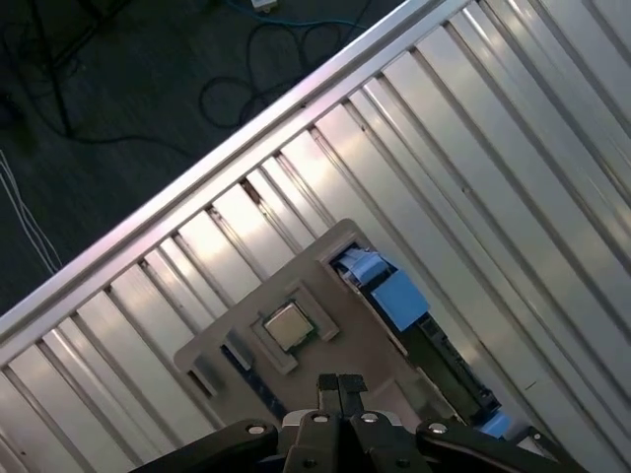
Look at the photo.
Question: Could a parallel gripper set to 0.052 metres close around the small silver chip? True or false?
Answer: True

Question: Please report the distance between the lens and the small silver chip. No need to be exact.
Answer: Approx. 0.34 metres

